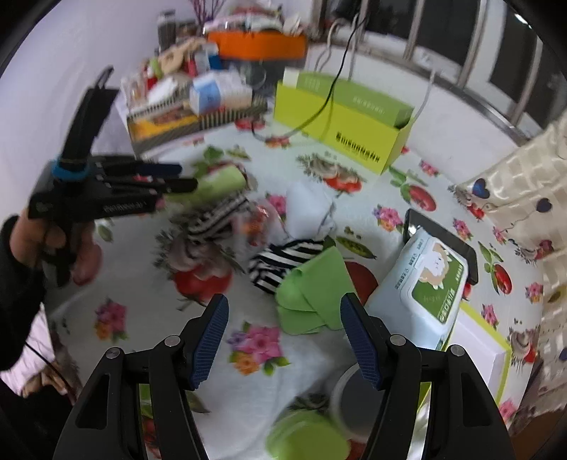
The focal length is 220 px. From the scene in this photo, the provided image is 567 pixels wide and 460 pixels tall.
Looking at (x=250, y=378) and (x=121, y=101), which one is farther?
(x=121, y=101)

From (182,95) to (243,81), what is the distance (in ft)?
0.649

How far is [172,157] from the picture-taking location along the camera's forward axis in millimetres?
341

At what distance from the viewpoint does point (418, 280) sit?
168 millimetres

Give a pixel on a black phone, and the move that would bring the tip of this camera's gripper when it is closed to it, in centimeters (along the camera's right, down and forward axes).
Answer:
[418,219], offset (20.8, -6.9, 15.9)

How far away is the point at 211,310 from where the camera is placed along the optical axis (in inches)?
3.83

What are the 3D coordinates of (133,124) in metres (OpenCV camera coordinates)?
(-0.402, -0.315, 0.423)

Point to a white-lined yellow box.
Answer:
[475, 350]

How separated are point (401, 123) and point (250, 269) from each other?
357 millimetres

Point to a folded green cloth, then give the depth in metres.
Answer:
[312, 294], 0.209 metres

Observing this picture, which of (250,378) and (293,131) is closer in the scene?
(250,378)

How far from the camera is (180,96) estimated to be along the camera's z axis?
0.493 metres

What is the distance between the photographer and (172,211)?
236mm

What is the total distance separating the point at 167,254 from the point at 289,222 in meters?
0.148

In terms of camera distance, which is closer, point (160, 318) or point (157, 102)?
point (160, 318)

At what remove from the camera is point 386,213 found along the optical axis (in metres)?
0.304

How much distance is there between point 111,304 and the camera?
188 mm

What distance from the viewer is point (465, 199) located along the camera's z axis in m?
0.366

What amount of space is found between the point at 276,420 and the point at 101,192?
0.242 m

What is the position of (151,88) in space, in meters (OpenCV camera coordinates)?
(-0.418, -0.484, 0.473)
